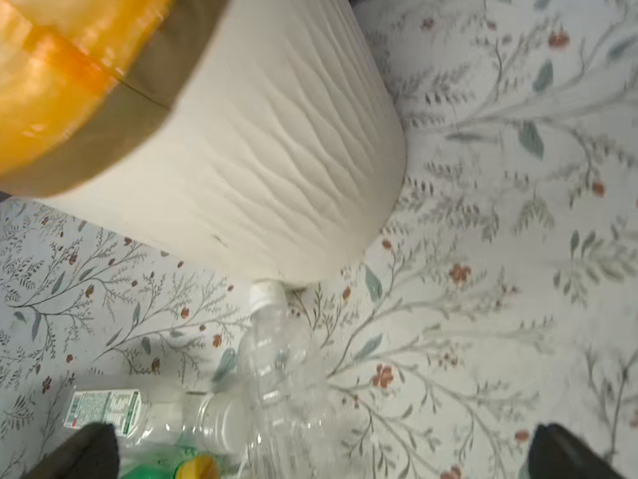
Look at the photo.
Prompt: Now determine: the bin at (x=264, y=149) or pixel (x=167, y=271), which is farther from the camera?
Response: Pixel (x=167, y=271).

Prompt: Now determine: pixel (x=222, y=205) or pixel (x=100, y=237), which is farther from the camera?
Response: Pixel (x=100, y=237).

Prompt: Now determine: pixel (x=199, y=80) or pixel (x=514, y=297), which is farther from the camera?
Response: Pixel (x=514, y=297).

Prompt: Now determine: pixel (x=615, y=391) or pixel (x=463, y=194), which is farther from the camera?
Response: Pixel (x=463, y=194).

